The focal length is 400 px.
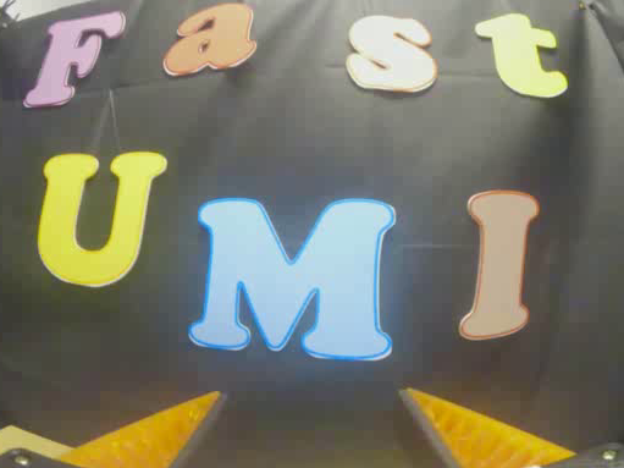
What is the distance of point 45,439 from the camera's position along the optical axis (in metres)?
0.619

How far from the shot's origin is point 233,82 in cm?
78.3

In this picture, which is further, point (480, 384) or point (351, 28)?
point (351, 28)

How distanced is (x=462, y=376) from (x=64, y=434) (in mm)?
849

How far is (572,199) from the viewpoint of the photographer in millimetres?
691

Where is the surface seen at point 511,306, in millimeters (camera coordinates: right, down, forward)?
(381, 161, 675)

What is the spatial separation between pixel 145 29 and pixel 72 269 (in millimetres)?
683

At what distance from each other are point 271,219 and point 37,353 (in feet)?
1.979

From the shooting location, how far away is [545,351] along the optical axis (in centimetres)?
66.9

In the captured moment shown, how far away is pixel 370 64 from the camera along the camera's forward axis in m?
0.778

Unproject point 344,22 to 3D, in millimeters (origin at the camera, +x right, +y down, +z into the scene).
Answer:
(79, -580, 823)

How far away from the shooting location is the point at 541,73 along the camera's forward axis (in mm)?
747

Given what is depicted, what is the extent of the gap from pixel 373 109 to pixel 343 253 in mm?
339

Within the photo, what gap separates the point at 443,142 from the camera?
28.69 inches

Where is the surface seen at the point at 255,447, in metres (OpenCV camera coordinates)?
(-0.110, 0.473, 0.655)

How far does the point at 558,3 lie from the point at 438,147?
30.14 inches

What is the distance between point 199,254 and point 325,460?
0.519m

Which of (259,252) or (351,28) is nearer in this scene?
(259,252)

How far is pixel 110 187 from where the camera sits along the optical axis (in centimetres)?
71.3

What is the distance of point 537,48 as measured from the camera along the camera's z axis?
2.544ft
